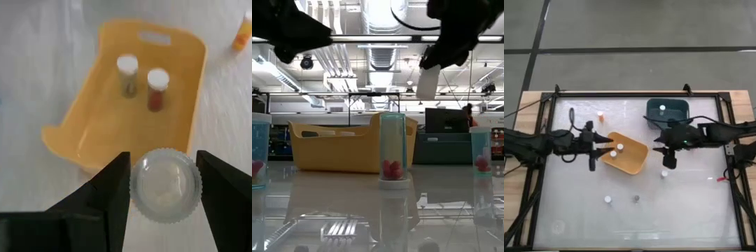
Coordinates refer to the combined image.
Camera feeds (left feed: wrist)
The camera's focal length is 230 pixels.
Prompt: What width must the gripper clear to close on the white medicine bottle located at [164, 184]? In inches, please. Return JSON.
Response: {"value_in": 1.1}

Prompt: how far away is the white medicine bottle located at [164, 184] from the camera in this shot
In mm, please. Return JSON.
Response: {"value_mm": 88}

